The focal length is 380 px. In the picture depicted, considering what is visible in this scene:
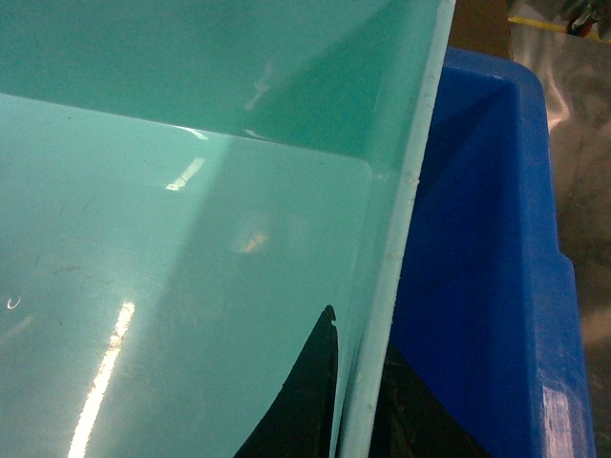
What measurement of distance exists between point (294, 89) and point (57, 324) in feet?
0.478

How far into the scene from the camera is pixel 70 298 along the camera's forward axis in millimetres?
168

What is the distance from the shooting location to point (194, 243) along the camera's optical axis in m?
0.179

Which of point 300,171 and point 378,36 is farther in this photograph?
point 300,171

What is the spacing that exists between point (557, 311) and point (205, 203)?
0.162m

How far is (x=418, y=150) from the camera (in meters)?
0.074

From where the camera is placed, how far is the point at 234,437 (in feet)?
0.488

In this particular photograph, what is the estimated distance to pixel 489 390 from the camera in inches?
6.34

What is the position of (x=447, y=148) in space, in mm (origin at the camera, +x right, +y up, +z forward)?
(95, 61, 258)

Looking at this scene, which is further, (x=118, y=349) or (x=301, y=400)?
(x=118, y=349)

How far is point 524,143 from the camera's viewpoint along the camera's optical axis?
18.9cm

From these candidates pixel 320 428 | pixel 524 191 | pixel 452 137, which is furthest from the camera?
pixel 452 137

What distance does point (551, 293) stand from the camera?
155 mm

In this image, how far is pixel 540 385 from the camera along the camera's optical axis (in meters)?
0.140

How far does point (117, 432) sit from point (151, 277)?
0.208ft

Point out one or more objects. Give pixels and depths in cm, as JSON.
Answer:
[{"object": "deep blue tub", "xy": [487, 248], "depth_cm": 19.1}]

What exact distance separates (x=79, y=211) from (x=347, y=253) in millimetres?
130

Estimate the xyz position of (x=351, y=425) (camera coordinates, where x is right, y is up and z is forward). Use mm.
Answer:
(8, -33, 67)
